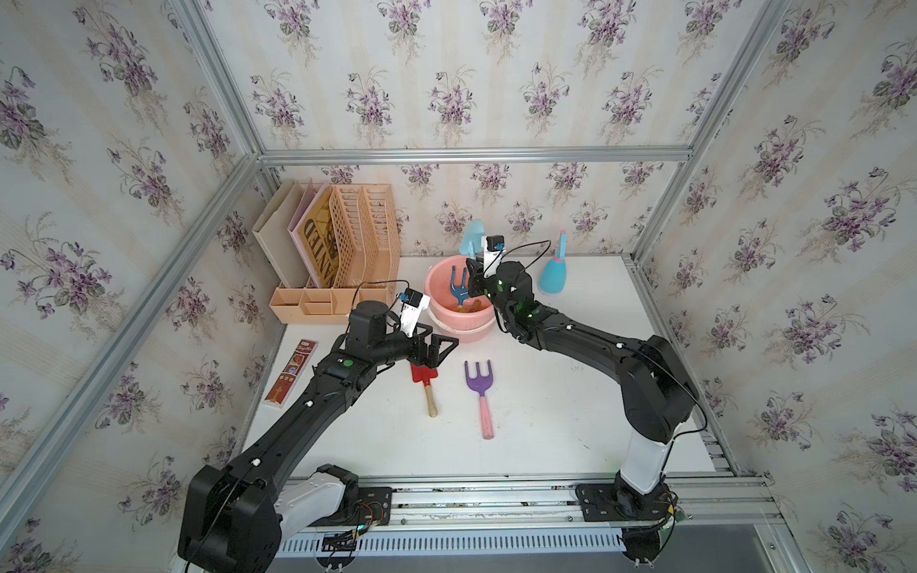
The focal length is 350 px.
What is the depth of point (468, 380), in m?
0.925
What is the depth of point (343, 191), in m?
1.076
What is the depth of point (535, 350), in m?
0.676
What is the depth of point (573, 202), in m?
1.126
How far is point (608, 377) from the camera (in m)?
0.552
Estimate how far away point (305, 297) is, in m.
1.020
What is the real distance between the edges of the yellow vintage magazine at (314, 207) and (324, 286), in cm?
22.6
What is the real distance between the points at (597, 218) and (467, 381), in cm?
70.0
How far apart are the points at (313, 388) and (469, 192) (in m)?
0.766
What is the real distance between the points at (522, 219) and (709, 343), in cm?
65.0
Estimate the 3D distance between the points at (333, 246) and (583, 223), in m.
0.820
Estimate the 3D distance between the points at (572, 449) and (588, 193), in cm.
74.4
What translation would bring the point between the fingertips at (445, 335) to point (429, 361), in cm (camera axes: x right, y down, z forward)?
-2.8, 3.9, -8.6
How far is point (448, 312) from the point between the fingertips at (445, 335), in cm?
9.9
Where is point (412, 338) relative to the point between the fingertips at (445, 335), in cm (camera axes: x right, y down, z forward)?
-6.1, -0.6, -8.4
